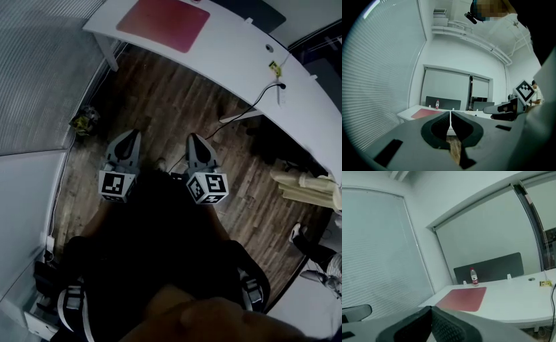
Looking at this photo, what's the depth of the dark divider panel at column 488, row 268? Roughly is fine.
Answer:
970 millimetres or so.
What's the camera depth reading for the small bottle at column 474, row 276? Roughly is fine.
Answer:
Estimated at 984 millimetres.
Compared with the surface at column 426, row 259, is the surface at column 353, row 249 farther from the camera?
Answer:
no
What's the z-distance of the surface at column 410, row 239 from the camera? Roughly is fine.
Answer:
Estimated at 1123 millimetres.
Depth check: is the surface at column 466, row 302 in front of the surface at column 393, row 192 from the camera's point of view?
Answer:
yes
I'd like the distance from the camera to the surface at column 470, row 250. Roughly is fine.
Answer:
Looks like 1254 millimetres.
What's the distance from my viewpoint to the surface at column 426, row 236? Roughly is fine.
Answer:
1358 millimetres.
